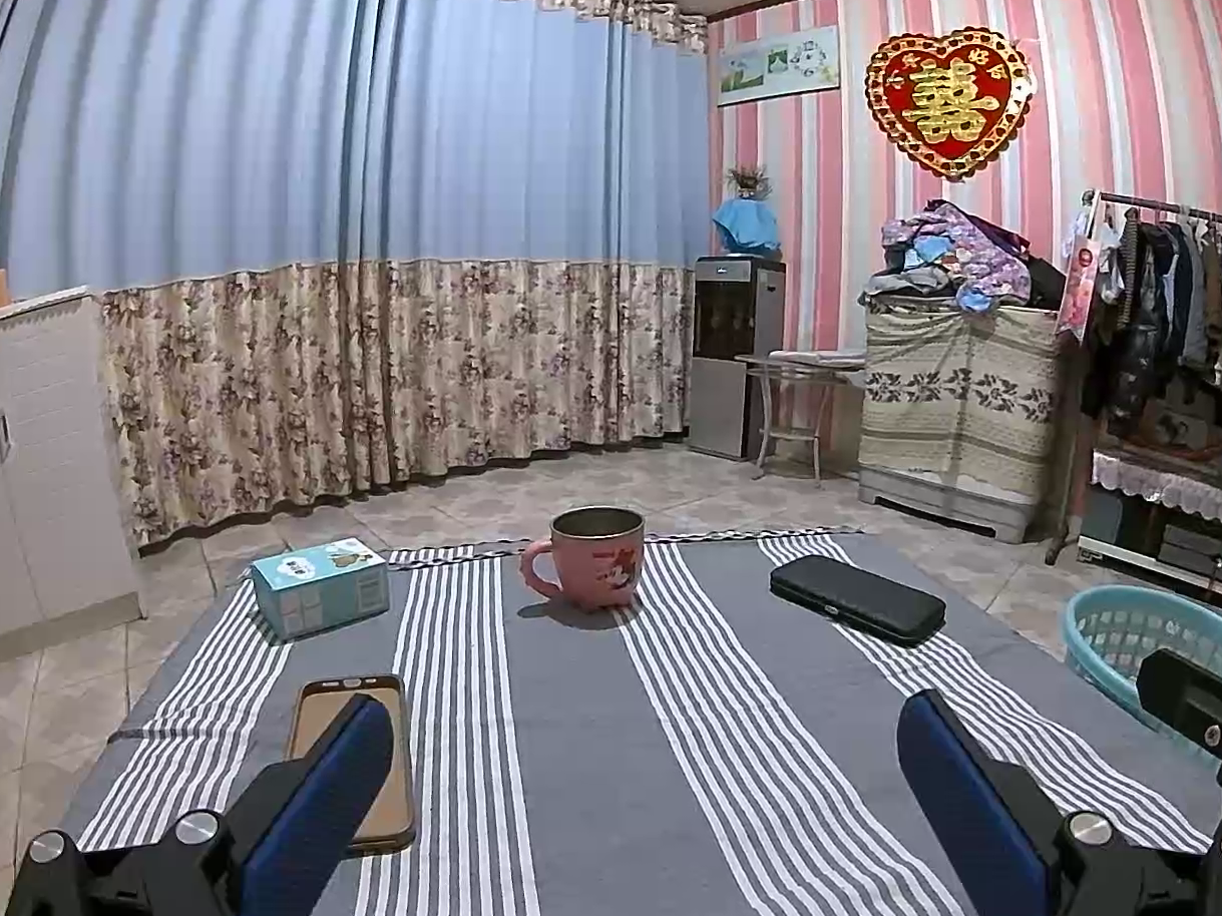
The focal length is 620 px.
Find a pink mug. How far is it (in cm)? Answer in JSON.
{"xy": [594, 556], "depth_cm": 49.0}
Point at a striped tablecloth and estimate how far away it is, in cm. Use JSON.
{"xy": [693, 792], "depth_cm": 31.3}
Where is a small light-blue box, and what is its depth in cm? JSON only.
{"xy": [322, 586], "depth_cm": 45.2}
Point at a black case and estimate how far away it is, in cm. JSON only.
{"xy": [858, 598], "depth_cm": 50.8}
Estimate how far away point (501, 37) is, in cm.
208.5
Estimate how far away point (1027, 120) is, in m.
1.837
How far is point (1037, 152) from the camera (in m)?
1.867
